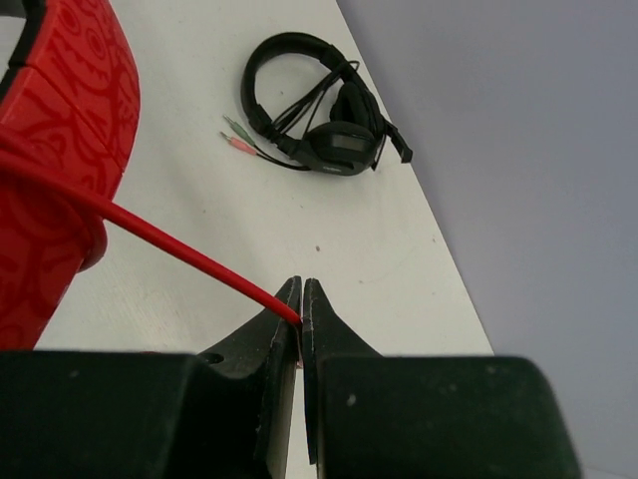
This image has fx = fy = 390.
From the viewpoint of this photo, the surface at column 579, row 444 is 562mm away.
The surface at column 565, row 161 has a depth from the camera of 441mm.
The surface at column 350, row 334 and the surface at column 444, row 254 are 536mm apart.
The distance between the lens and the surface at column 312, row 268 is 474mm.
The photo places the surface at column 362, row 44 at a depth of 598mm.
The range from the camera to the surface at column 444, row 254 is 597mm.
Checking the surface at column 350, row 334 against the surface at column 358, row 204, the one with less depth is the surface at column 350, row 334.
